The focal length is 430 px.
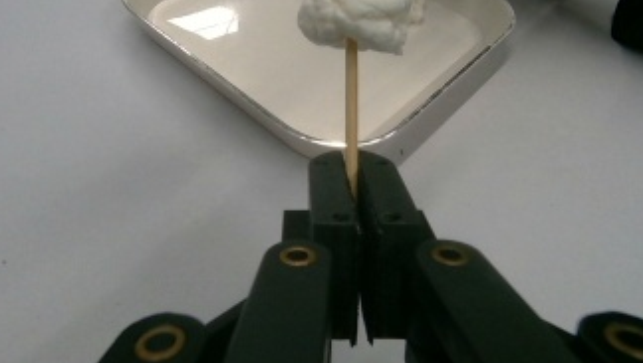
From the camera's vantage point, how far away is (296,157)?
16.8 centimetres

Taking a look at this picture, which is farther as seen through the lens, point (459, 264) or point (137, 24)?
point (137, 24)

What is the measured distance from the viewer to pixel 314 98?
7.33 inches

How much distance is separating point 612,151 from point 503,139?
4.8cm

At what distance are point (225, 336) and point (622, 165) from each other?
189 millimetres

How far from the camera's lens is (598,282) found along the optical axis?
152mm

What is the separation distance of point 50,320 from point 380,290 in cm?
10.3

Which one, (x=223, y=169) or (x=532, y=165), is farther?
(x=532, y=165)

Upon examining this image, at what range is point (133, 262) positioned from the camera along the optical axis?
13.6 cm

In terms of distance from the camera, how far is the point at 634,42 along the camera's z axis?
0.235 m

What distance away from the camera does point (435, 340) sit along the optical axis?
0.066 m

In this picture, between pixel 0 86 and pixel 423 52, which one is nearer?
pixel 0 86

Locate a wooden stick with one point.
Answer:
[352,74]

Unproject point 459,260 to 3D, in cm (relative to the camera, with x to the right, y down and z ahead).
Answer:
(2.1, 1.2, 6.8)

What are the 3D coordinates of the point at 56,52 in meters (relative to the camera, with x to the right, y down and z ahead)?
(-0.120, -0.058, 0.186)

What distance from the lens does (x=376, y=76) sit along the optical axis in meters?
0.199

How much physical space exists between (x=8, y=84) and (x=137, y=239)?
0.098 metres

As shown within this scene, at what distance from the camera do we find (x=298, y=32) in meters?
0.212
